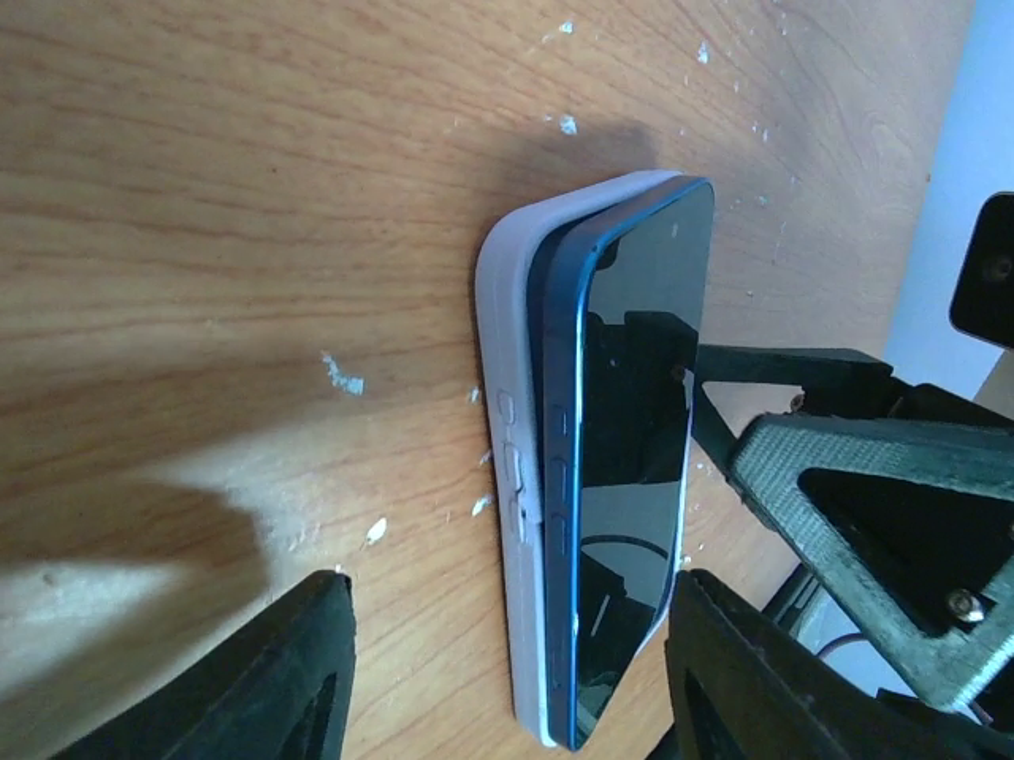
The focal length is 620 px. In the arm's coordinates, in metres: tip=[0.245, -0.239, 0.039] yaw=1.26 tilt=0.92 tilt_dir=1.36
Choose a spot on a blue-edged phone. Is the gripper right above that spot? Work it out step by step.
Blue-edged phone: pixel (618, 288)
Where the gripper would land: (371, 536)
Gap right in the image ~ 0.043 m
Gap up in the image ~ 0.042 m
Image right, in the arm's axes = (cos(yaw), sin(yaw)) = (cos(1.26), sin(1.26)) = (0.306, 0.952)
Image up, in the arm's axes = (-sin(yaw), cos(yaw)) = (-0.952, 0.306)
Move = gap right * image right + gap up * image up = 0.043 * (0.306, 0.952) + 0.042 * (-0.952, 0.306) = (-0.027, 0.054) m
Goal = tip + move = (0.245, -0.239) + (-0.027, 0.054) = (0.218, -0.185) m
Distance to move = sqrt((-0.027)**2 + 0.054**2) = 0.060 m
Lined up (within 0.02 m)? 0.060 >= 0.02, so no
